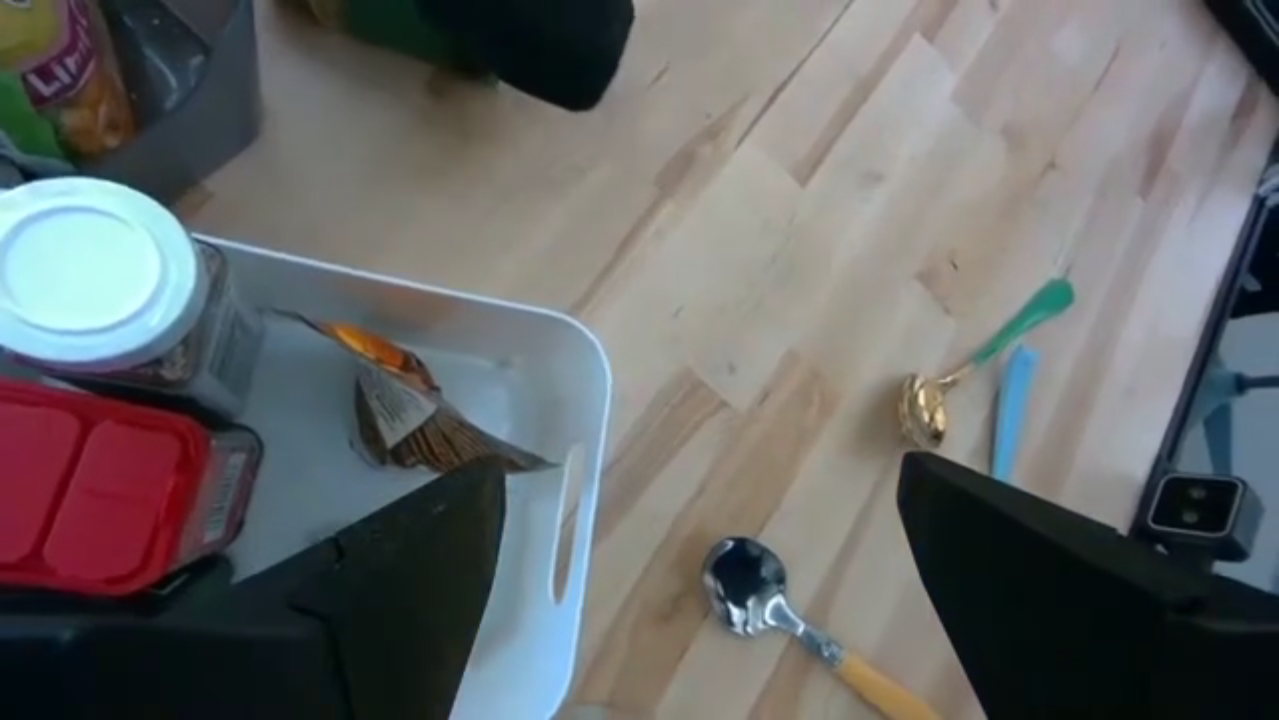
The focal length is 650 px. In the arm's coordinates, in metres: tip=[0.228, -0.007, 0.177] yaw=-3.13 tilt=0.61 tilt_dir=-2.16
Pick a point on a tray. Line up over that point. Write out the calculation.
Tray: pixel (580, 401)
Where the gripper would land: (511, 468)
Gap right in the image ≈ 0.014 m
Gap up in the image ≈ 0.025 m
Image right, in the arm's axes = (cos(yaw), sin(yaw)) = (cos(-3.13), sin(-3.13)) = (-1.000, -0.012)
Image up, in the arm's axes = (-sin(yaw), cos(yaw)) = (0.012, -1.000)
Move = gap right · image right + gap up · image up = 0.014 · (-1.000, -0.012) + 0.025 · (0.012, -1.000) = (-0.014, -0.025) m
Target = tip + move = (0.228, -0.007) + (-0.014, -0.025) = (0.214, -0.032) m
Length of the move = √((-0.014)² + (-0.025)²) = 0.029 m
Already lined up (within 0.02 m)? 0.029 ≥ 0.02, so no
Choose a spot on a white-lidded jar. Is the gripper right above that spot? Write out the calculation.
White-lidded jar: pixel (90, 271)
Where the gripper would land: (511, 468)
Gap right in the image ≈ -0.116 m
Gap up in the image ≈ 0.047 m
Image right, in the arm's axes = (cos(yaw), sin(yaw)) = (cos(-3.13), sin(-3.13)) = (-1.000, -0.012)
Image up, in the arm's axes = (-sin(yaw), cos(yaw)) = (0.012, -1.000)
Move = gap right · image right + gap up · image up = -0.116 · (-1.000, -0.012) + 0.047 · (0.012, -1.000) = (0.117, -0.046) m
Target = tip + move = (0.228, -0.007) + (0.117, -0.046) = (0.345, -0.053) m
Length of the move = √(0.117² + (-0.046)²) = 0.126 m
Lined up (within 0.02 m)? 0.126 ≥ 0.02, so no
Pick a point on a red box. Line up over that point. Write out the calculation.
Red box: pixel (100, 491)
Where the gripper would land: (511, 468)
Gap right in the image ≈ -0.119 m
Gap up in the image ≈ -0.005 m
Image right, in the arm's axes = (cos(yaw), sin(yaw)) = (cos(-3.13), sin(-3.13)) = (-1.000, -0.012)
Image up, in the arm's axes = (-sin(yaw), cos(yaw)) = (0.012, -1.000)
Move = gap right · image right + gap up · image up = -0.119 · (-1.000, -0.012) + (-0.005) · (0.012, -1.000) = (0.119, 0.006) m
Target = tip + move = (0.228, -0.007) + (0.119, 0.006) = (0.347, -0.001) m
Length of the move = √(0.119² + 0.006²) = 0.119 m
Already lined up (within 0.02 m)? 0.119 ≥ 0.02, so no
